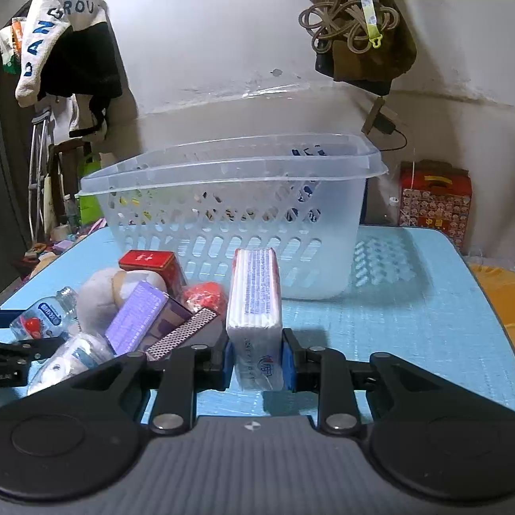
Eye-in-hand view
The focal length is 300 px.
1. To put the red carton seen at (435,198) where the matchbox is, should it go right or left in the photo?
Left.
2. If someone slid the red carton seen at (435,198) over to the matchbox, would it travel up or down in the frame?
Down.
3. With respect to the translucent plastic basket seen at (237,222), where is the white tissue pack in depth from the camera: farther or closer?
Closer.
